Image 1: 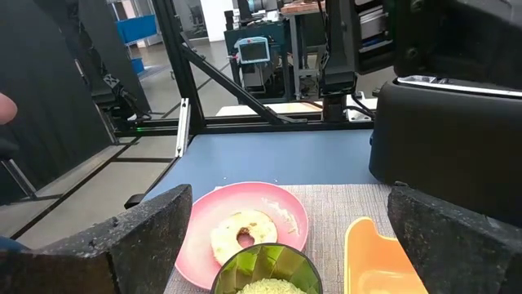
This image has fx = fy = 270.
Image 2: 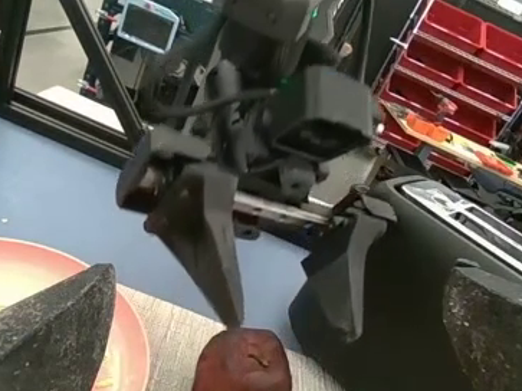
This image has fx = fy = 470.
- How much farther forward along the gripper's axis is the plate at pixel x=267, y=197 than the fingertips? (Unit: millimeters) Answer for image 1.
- The approach-axis offset between the TCP and the plate at pixel x=267, y=197 is 282 mm.
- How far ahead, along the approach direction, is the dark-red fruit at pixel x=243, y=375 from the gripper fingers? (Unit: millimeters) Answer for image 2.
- Measured along the approach axis, the fingertips are short of the dark-red fruit at pixel x=243, y=375 by 139 mm.
